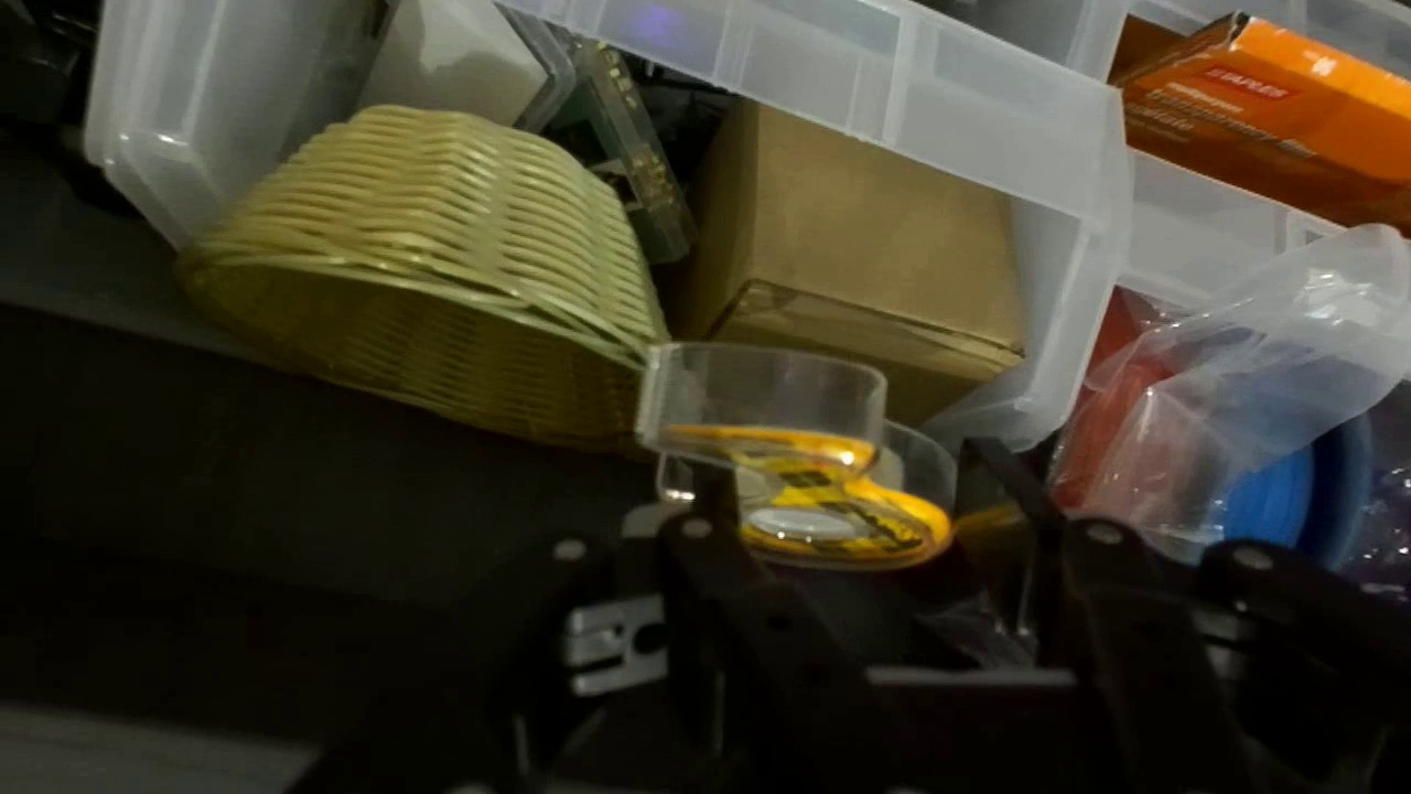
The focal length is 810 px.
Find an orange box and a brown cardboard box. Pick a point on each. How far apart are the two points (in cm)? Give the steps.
Orange box: pixel (1261, 108), depth ≈ 35.1 cm
Brown cardboard box: pixel (850, 266), depth ≈ 25.8 cm
Offset in the image plane ≈ 21.2 cm
Depth offset = 35.1 − 25.8 = 9.3 cm
Straight-line distance = √(offset in the image plane² + depth offset²) = √(21.2² + 9.3²) = 23.2 cm
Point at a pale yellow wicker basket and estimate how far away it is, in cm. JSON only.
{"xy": [423, 266], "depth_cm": 18.5}
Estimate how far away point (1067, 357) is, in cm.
26.4
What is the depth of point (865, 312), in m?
0.254
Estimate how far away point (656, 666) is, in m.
0.121
